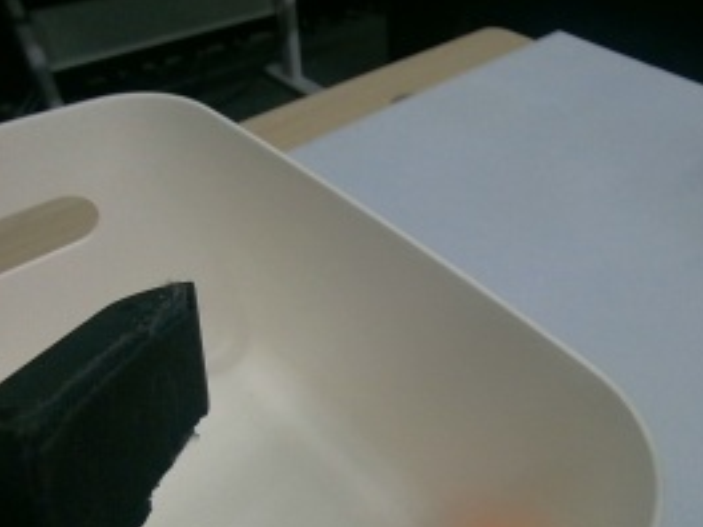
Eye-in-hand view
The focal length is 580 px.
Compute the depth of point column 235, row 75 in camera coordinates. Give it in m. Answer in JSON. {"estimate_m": 2.148}
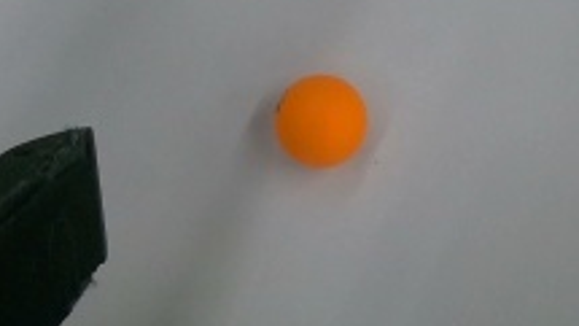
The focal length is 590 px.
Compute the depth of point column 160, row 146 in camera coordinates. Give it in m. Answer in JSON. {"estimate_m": 0.287}
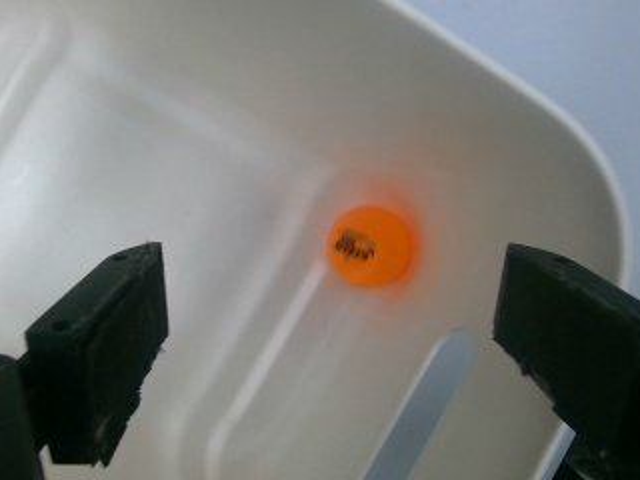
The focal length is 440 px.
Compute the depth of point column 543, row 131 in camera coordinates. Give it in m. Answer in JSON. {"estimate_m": 0.095}
